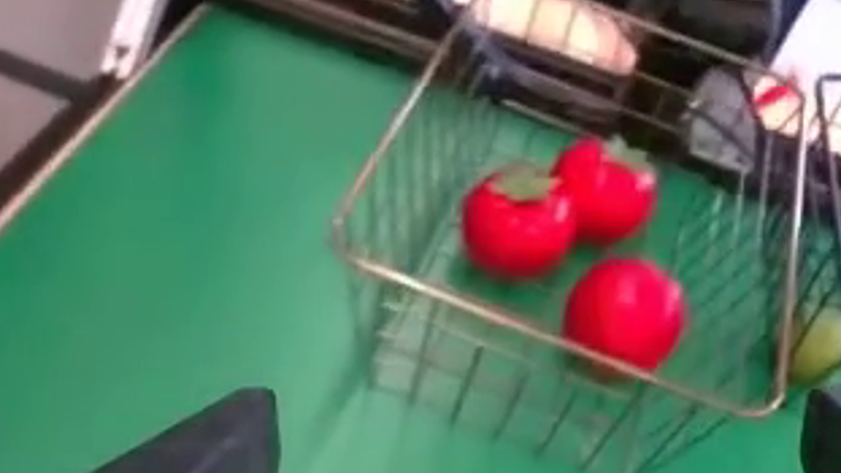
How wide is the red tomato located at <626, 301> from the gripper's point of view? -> 0.069 m
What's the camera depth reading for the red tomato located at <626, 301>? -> 0.529 m
